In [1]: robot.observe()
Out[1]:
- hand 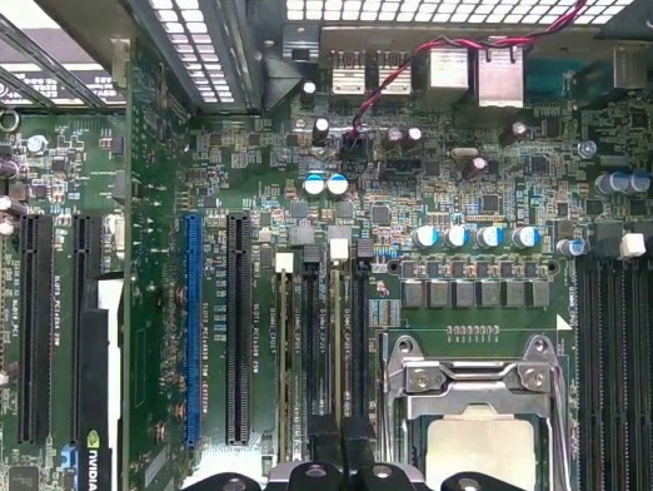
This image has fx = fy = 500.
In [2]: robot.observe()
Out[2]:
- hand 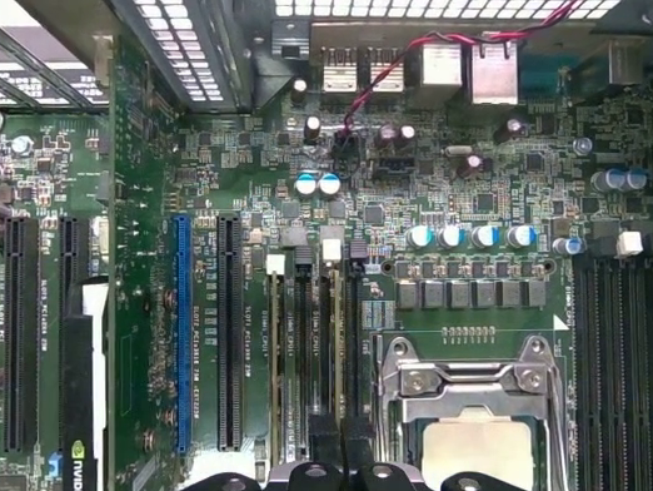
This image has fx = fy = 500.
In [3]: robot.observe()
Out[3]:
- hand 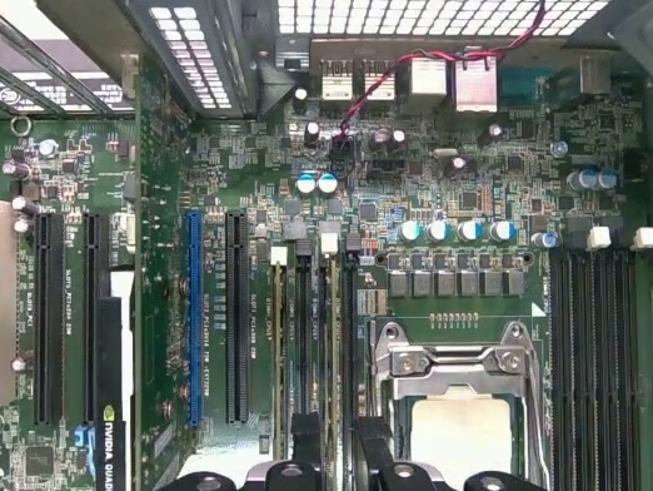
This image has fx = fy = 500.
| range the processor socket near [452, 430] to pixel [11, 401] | 0.188 m |
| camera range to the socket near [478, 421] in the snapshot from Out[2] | 0.194 m |
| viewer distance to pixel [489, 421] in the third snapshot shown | 0.214 m |
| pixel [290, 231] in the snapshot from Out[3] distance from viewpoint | 0.214 m |
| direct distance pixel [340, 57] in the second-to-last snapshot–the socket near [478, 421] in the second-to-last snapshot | 0.149 m |
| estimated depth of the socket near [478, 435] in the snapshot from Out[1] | 0.197 m |
